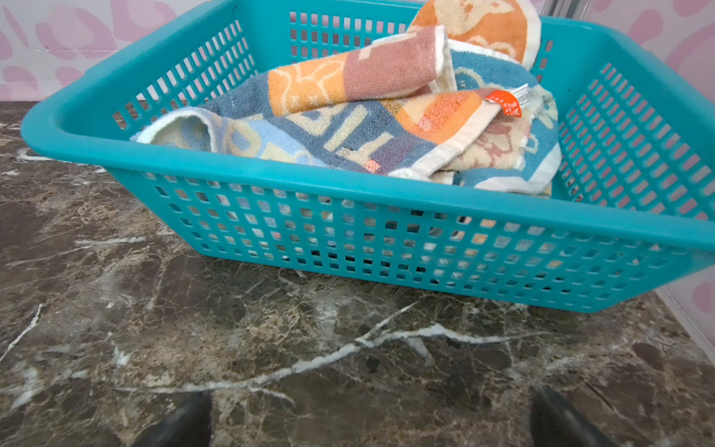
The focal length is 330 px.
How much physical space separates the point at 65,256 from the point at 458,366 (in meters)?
0.269

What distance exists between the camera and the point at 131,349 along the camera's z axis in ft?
0.624

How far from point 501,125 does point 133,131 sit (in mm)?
253

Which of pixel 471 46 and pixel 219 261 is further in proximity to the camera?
pixel 471 46

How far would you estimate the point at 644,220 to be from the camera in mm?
116

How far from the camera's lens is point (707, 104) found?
185 millimetres

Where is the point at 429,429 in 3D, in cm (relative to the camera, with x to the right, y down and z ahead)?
(3.7, 9.9, 16.6)

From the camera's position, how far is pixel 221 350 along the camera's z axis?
190 millimetres

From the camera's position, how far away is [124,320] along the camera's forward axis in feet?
0.663

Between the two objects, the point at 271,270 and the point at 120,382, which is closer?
the point at 120,382

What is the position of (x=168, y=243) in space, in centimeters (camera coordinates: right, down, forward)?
(-13.7, 1.4, 24.2)

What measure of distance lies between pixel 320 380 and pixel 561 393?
0.135 m

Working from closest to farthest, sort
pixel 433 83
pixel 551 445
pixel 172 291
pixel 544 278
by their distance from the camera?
pixel 551 445, pixel 544 278, pixel 172 291, pixel 433 83

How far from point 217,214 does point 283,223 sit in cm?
3.6

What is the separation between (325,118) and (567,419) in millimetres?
209

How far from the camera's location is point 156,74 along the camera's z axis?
20.9cm

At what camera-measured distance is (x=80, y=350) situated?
0.621 feet

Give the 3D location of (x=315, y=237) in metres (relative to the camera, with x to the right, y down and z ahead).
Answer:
(-0.022, 0.007, 0.175)

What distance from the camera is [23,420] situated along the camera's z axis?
16.6 cm

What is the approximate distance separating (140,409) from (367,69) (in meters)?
0.230

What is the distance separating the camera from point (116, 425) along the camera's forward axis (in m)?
0.165

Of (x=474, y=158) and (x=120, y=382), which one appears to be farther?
(x=474, y=158)

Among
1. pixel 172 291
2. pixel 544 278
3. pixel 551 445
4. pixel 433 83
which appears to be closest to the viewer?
pixel 551 445
